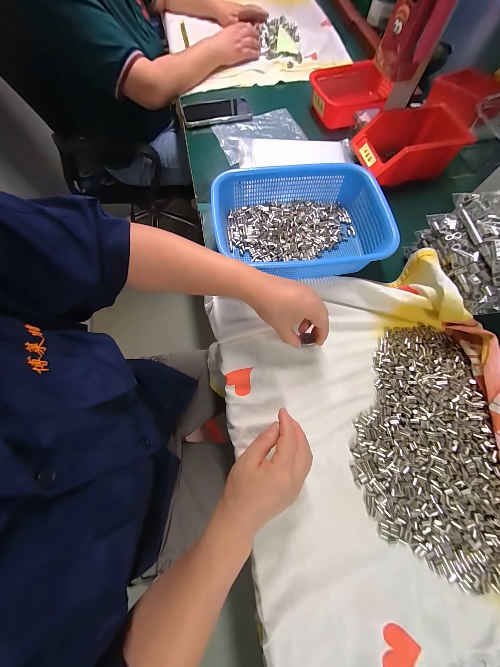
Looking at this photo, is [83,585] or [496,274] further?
[496,274]

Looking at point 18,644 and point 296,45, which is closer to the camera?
point 18,644

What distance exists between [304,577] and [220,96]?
3.260 feet

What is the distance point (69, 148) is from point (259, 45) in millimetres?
690

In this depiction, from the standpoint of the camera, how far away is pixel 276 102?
62.6 centimetres

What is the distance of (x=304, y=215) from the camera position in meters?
0.42

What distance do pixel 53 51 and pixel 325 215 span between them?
761 mm

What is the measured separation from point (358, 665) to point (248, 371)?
1.138 ft

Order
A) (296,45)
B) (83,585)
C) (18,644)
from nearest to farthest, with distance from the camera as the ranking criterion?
1. (18,644)
2. (83,585)
3. (296,45)

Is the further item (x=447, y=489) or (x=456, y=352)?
(x=456, y=352)

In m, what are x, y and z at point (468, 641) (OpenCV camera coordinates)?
(0.248, 0.349, 0.249)

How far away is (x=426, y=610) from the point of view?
25.8cm

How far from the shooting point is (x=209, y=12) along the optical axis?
2.319ft

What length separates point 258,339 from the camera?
0.35m

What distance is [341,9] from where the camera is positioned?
787mm

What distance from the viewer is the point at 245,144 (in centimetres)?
49.2

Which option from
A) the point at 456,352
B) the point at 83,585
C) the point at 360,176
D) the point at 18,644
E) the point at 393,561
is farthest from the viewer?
the point at 360,176

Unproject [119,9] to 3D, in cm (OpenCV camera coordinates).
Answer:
(-32.5, -80.5, 54.5)

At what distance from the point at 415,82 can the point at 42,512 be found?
80.3cm

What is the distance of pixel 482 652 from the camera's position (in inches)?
9.69

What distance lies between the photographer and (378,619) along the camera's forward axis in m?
0.26

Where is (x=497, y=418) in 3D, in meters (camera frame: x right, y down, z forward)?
(0.326, 0.113, 0.290)

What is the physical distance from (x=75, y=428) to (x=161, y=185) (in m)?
1.01
